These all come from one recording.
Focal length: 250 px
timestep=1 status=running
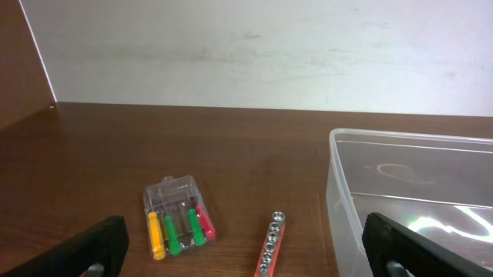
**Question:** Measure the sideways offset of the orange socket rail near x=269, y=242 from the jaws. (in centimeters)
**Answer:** 2.6 cm right, approximately.

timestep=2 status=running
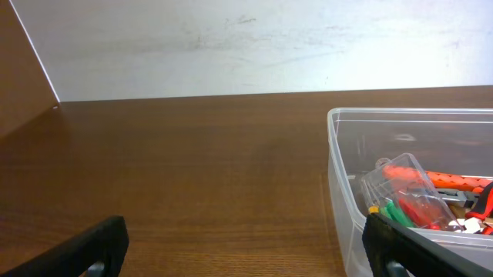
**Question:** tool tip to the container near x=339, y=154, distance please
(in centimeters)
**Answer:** 18.2 cm.

